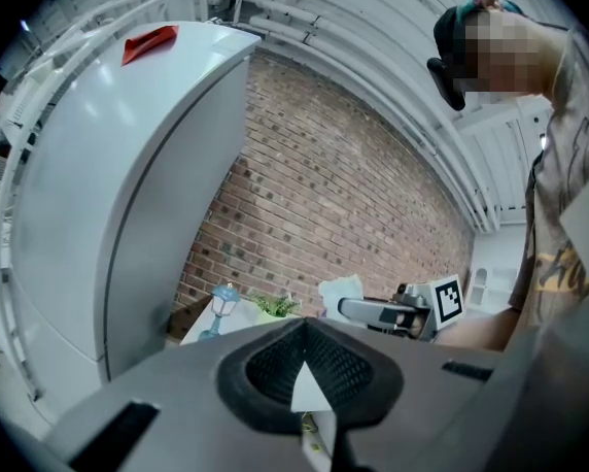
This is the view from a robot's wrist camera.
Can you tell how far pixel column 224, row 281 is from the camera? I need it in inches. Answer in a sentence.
Looking through the camera, pixel column 224, row 281 is about 29.6 inches away.

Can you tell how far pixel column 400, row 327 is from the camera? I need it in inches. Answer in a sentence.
Looking through the camera, pixel column 400, row 327 is about 6.4 inches away.

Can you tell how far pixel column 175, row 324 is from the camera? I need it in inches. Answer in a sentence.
Looking through the camera, pixel column 175, row 324 is about 26.1 inches away.

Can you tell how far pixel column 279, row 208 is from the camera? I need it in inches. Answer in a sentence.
Looking through the camera, pixel column 279, row 208 is about 32.9 inches away.

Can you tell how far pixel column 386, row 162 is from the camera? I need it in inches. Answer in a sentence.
Looking through the camera, pixel column 386, row 162 is about 42.2 inches away.

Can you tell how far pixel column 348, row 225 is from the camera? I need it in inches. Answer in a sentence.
Looking through the camera, pixel column 348, row 225 is about 37.5 inches away.

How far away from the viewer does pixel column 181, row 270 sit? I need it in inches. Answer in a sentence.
The camera is separated from pixel column 181, row 270 by 24.7 inches.

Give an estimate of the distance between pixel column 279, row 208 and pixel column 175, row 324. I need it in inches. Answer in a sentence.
The direct distance between pixel column 279, row 208 and pixel column 175, row 324 works out to 34.0 inches.

